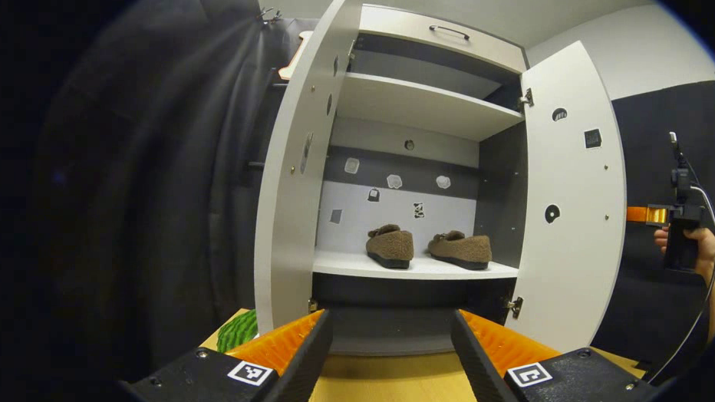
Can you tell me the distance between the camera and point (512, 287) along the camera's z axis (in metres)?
0.451

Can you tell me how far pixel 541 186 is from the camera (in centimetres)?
40.9

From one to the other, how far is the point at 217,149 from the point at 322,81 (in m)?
0.603

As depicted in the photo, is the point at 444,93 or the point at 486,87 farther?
the point at 486,87

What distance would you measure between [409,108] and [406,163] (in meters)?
0.189

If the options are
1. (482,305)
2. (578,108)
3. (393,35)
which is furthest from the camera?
(482,305)

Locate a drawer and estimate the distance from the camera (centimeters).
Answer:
[440, 34], 46.7 centimeters

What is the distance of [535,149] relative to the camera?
0.432 m

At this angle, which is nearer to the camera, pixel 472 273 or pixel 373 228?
pixel 472 273

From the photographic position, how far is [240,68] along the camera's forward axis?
721 millimetres

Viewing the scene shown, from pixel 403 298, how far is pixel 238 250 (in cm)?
57.1

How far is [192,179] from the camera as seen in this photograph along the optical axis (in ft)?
1.983

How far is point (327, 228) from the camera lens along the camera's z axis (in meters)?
0.703

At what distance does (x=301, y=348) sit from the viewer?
0.323 ft

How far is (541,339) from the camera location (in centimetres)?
30.3

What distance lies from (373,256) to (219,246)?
52.4 cm

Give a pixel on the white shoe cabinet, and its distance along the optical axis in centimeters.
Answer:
(425, 103), 54.2 centimeters

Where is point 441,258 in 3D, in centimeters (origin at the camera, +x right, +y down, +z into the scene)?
(20.9, 16.4, 57.6)

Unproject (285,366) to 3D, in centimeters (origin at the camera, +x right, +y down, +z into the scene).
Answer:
(-3.5, 8.0, 8.1)
